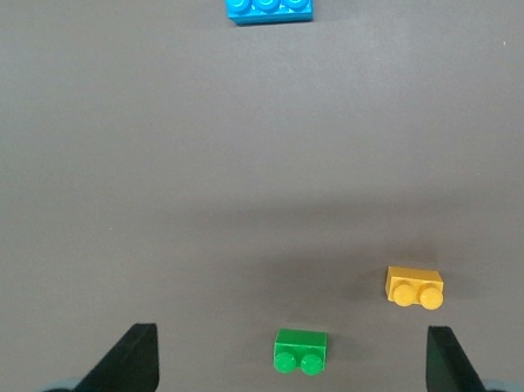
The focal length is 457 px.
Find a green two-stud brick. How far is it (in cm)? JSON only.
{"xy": [299, 351], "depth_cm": 55.0}
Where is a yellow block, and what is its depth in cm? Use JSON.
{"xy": [416, 288], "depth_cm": 52.6}
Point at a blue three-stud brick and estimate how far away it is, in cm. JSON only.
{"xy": [269, 2], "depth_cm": 47.9}
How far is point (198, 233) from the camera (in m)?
0.570
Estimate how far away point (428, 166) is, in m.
0.553
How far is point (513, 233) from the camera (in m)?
0.561
